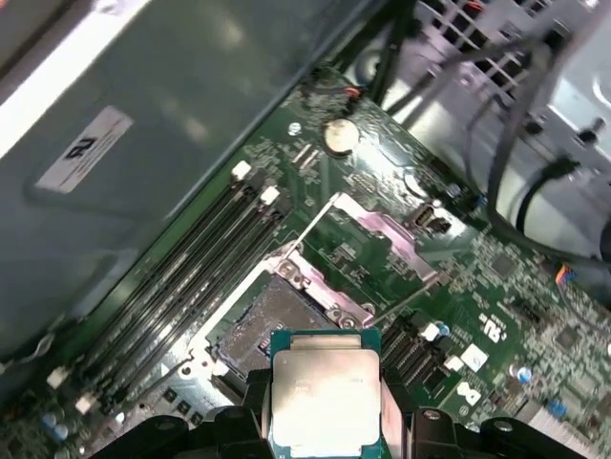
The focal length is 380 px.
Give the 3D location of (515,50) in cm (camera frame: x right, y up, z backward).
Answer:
(11.3, 9.8, -20.1)

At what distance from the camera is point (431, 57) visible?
245mm

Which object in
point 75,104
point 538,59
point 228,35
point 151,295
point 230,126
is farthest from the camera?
point 151,295

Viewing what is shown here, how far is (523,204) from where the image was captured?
0.756ft

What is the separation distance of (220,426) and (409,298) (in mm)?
149

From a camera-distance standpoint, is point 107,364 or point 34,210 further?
point 107,364

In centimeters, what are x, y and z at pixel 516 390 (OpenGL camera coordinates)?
(12.6, -9.3, -22.2)

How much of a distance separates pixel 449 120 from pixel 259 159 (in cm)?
12.4

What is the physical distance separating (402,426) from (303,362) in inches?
1.94

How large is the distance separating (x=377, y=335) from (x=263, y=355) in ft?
0.270

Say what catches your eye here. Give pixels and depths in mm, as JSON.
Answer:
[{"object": "open socket", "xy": [273, 321], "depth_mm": 216}, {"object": "cpu", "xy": [324, 401], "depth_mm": 150}]

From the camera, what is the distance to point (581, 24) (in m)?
0.165

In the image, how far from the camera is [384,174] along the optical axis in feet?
0.737

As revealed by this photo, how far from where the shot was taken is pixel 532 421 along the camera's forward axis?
215 mm

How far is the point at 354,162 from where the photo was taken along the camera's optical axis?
0.224m

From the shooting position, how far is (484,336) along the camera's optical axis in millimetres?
223

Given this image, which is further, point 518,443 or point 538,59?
point 538,59

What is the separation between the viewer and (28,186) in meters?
0.100
